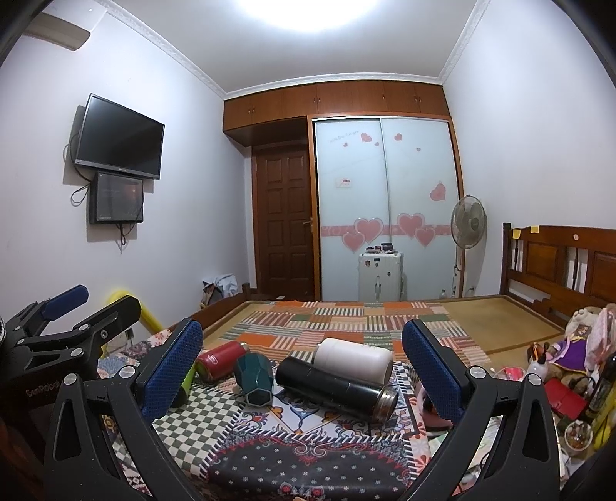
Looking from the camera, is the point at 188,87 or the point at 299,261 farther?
the point at 299,261

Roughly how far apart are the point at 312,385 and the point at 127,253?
146.0cm

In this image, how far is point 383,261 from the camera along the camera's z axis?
185.4 centimetres

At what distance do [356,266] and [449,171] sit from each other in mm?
1400

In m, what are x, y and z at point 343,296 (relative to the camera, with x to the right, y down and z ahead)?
(0.430, 0.414, 2.352)

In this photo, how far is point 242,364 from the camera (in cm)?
38.2

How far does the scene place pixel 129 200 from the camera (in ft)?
3.834

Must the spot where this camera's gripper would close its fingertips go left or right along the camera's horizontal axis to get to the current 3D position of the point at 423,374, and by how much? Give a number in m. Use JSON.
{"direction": "right", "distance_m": 0.053}

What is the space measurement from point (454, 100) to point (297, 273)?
2789 mm

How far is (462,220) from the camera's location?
60.10 inches

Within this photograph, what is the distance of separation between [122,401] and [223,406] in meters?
0.367

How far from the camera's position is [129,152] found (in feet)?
3.619

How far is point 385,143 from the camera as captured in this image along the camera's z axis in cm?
208.8

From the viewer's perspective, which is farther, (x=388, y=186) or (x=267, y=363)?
(x=388, y=186)

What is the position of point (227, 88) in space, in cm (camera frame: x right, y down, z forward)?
(-84.8, -193.5, 217.2)

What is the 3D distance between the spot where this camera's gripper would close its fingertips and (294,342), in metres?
0.933

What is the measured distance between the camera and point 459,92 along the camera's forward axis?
1.514 m

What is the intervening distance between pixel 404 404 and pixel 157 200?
1846mm

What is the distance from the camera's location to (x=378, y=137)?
2101 mm

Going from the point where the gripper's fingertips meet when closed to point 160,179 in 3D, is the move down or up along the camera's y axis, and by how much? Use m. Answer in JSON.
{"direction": "up", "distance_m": 0.617}

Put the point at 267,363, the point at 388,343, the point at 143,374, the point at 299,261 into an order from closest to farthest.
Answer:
1. the point at 143,374
2. the point at 267,363
3. the point at 388,343
4. the point at 299,261

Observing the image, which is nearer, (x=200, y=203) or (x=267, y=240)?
(x=200, y=203)

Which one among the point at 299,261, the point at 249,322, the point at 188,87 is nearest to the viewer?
the point at 249,322

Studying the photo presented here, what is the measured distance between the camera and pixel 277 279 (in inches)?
121.87

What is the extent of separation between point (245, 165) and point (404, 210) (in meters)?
2.144

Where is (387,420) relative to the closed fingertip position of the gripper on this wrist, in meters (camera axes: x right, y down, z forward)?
(0.126, 0.206, 0.142)

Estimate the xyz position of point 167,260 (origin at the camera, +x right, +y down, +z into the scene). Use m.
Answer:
(-1.027, 0.041, 1.629)
